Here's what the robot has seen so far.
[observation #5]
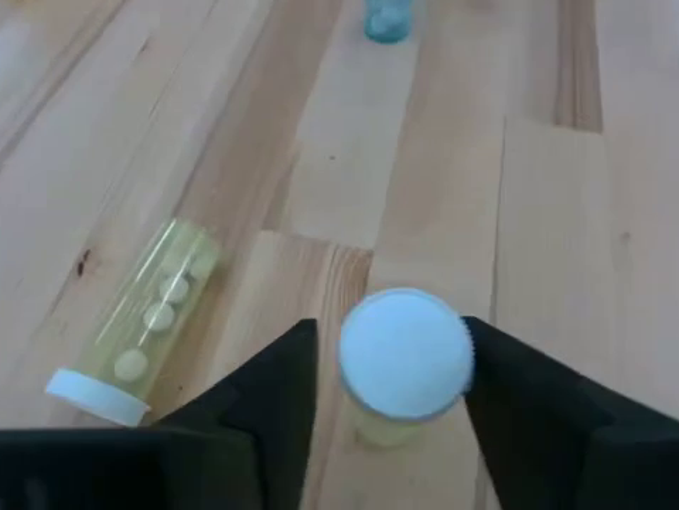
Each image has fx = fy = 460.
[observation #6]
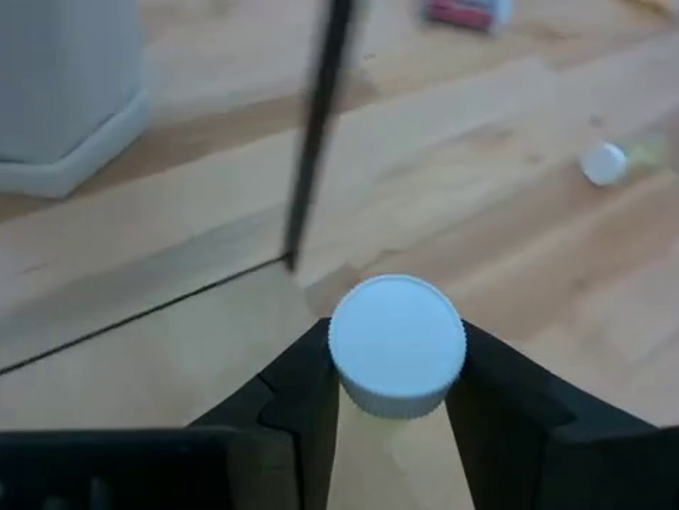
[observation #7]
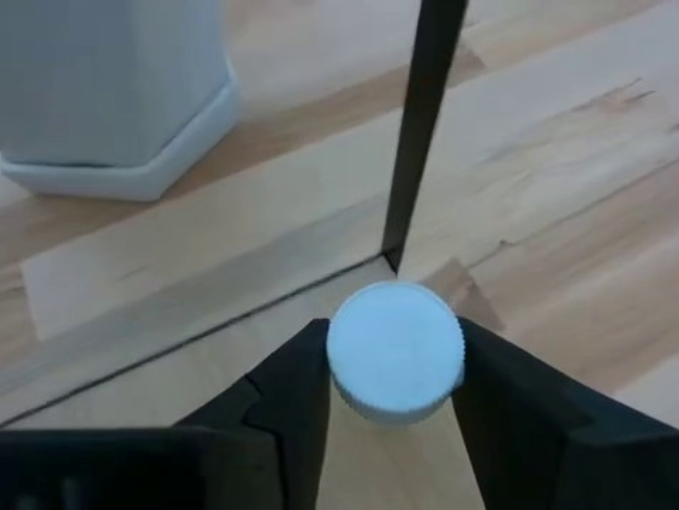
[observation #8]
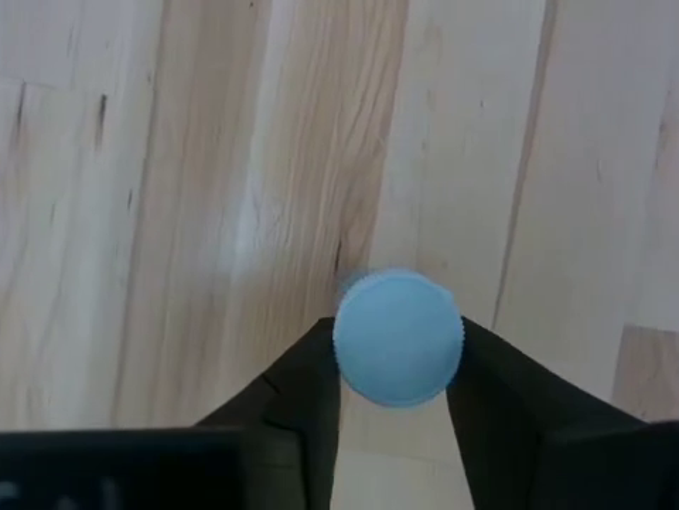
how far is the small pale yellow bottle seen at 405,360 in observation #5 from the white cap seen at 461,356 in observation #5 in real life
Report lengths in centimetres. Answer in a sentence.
They're about 1.1 centimetres apart.
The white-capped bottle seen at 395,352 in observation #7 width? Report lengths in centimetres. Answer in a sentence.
That'd be about 2.7 centimetres.
